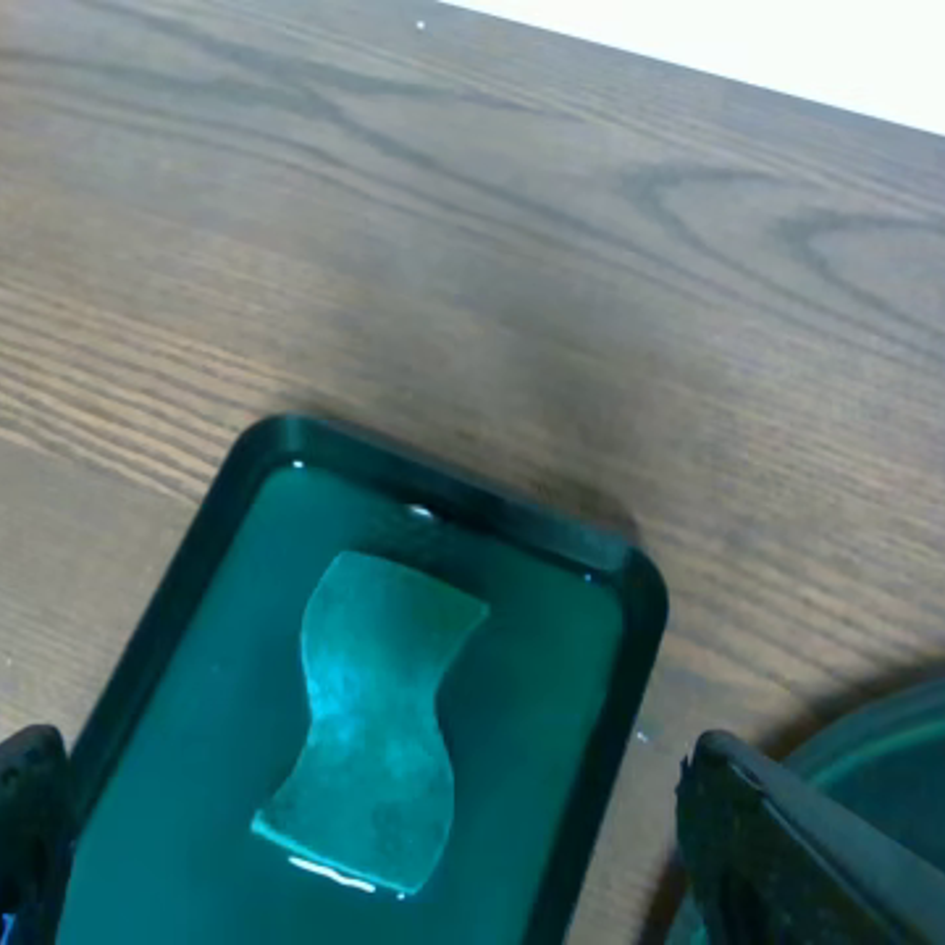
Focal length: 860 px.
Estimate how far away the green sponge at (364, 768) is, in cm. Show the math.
Physical size ~ 12.0 cm
Edge pixels: (337, 881), (414, 567)
Apparent size = sqrt((414 - 337)**2 + (881 - 567)**2) = 323 px
Depth = focal length * physical size / apparent size = 860 * 12.0 / 323 = 32.0 cm
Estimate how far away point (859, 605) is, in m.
0.372
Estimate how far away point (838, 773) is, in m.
0.337
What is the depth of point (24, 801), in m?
0.086
